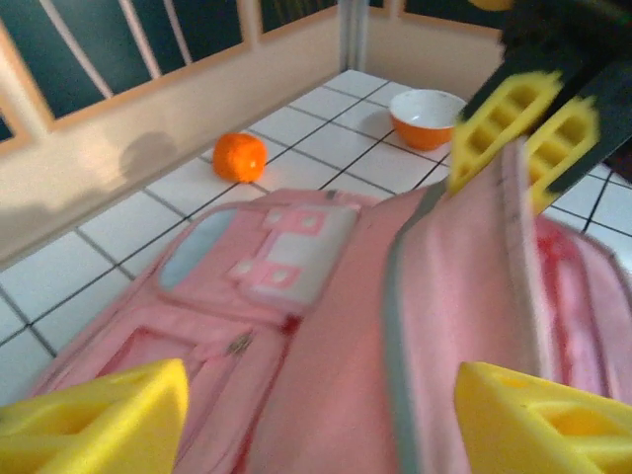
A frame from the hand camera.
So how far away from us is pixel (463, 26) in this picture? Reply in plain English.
The z-distance from the camera to pixel (463, 26) is 67.4 centimetres.
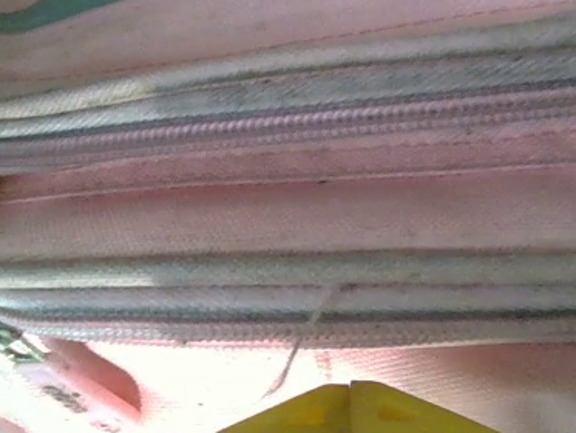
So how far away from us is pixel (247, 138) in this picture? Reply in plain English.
The z-distance from the camera to pixel (247, 138) is 10.9 centimetres.
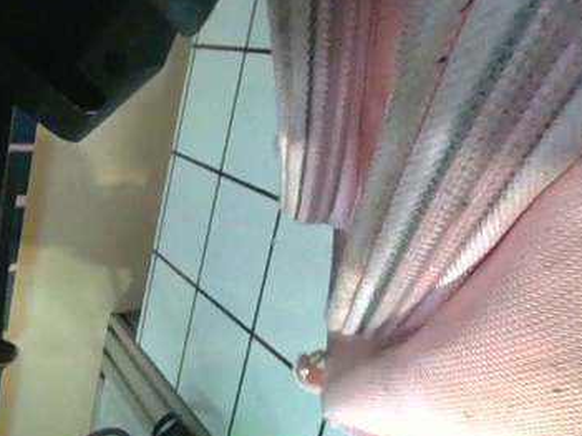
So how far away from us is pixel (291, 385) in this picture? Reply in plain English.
The z-distance from the camera to pixel (291, 385) is 42.9 centimetres.
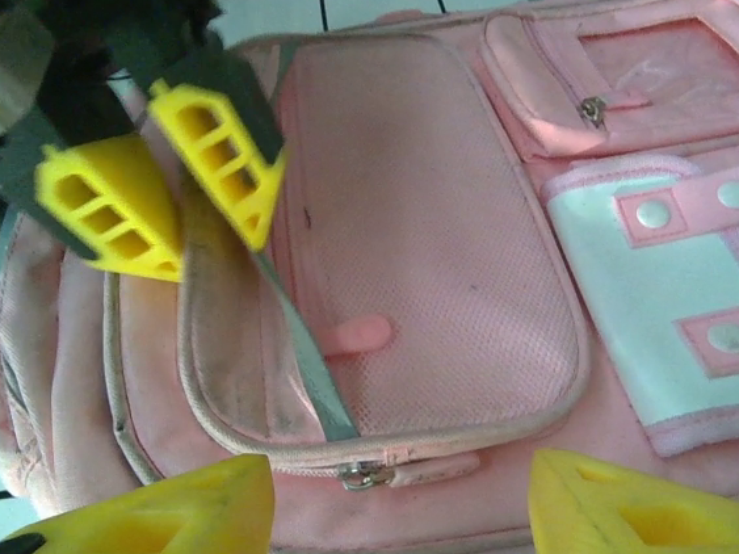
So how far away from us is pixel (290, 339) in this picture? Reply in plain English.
The z-distance from the camera to pixel (290, 339) is 17.9 centimetres.
